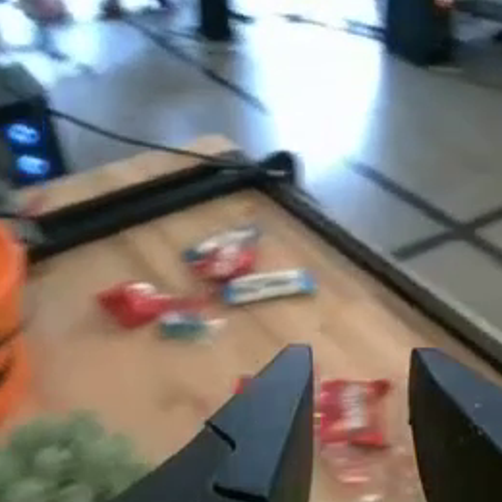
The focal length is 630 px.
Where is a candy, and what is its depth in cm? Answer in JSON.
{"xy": [263, 286], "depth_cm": 63.2}
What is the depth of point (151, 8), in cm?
402.4
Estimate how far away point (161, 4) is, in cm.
403.1
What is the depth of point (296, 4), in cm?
428.5
